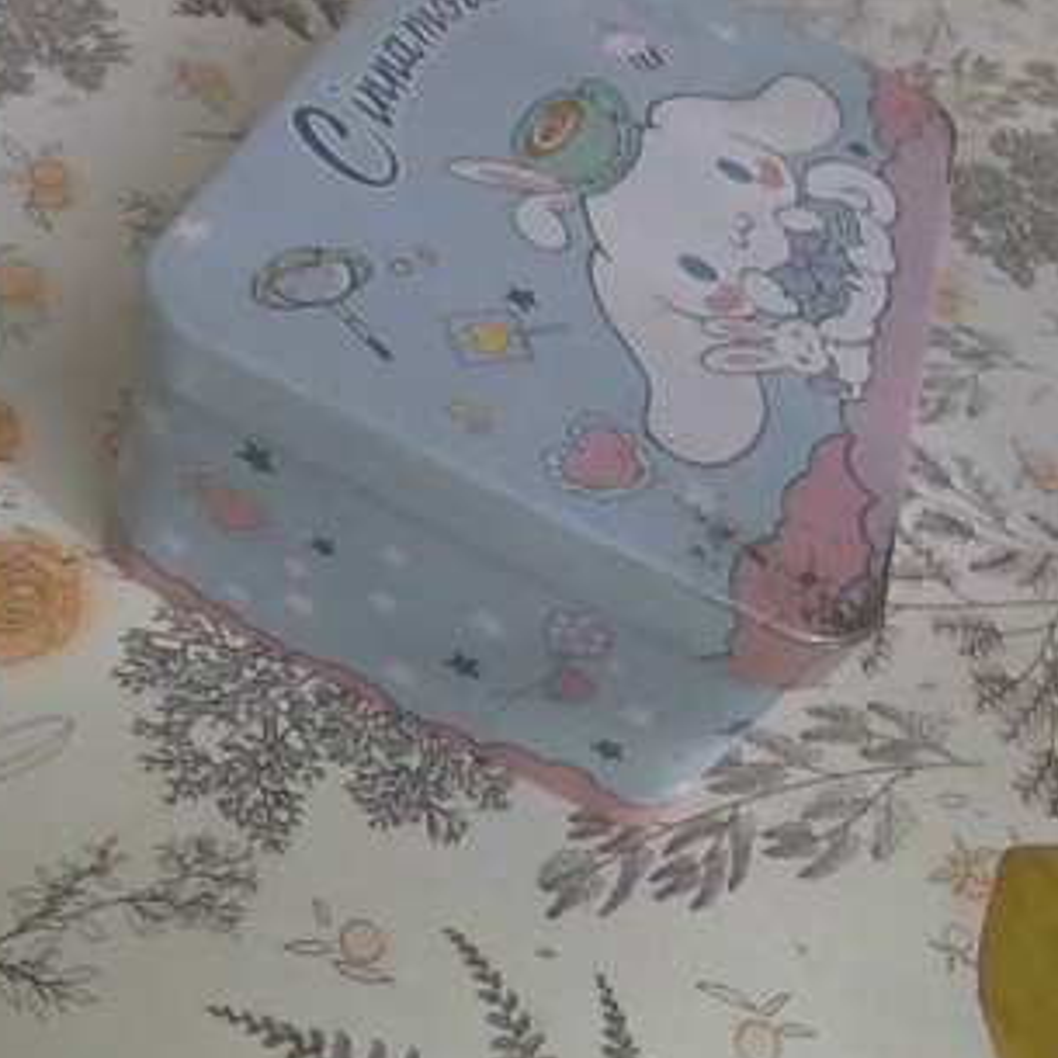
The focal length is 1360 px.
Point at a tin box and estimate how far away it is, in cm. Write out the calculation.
Position in the image: (522, 424)
Endpoints: (215, 182), (893, 516)
Size in the image = sqrt((893 - 215)^2 + (516 - 182)^2) = 756 px
Actual size ≈ 12.6 cm
Distance = focal length * actual size / size in the image = 1360 * 12.6 / 756 = 22.7 cm
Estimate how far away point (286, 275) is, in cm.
21.9
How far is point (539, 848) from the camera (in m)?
0.250
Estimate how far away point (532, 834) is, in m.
0.252
